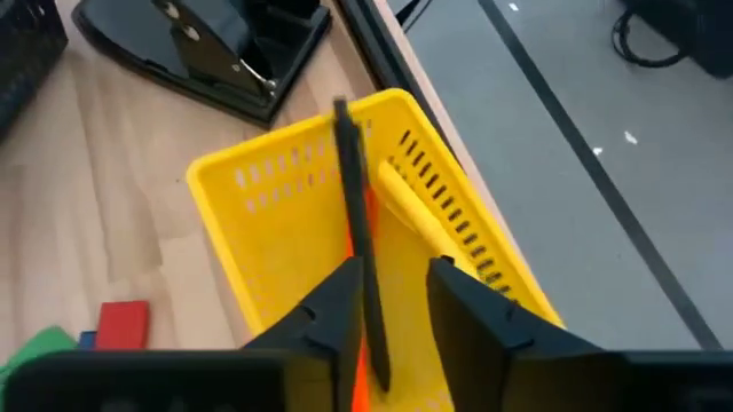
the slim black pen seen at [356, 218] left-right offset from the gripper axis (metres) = left by 0.014
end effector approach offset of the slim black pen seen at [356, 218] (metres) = 0.075
